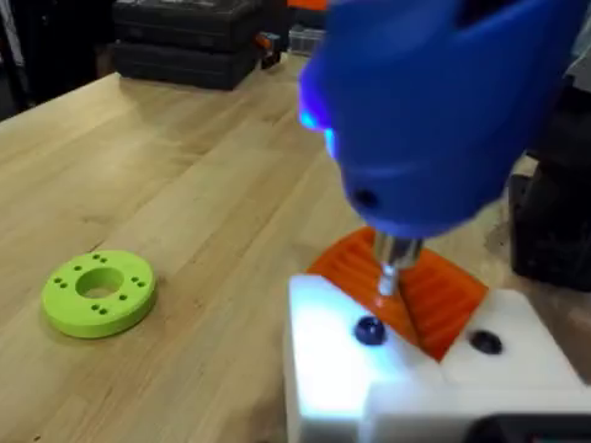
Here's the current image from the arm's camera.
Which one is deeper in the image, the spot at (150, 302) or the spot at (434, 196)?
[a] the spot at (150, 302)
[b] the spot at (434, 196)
[a] the spot at (150, 302)
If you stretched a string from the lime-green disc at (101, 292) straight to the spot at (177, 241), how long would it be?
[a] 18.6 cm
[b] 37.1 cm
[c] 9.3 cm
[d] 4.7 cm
[c] 9.3 cm
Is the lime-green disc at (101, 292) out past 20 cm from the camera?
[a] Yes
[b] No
[a] Yes
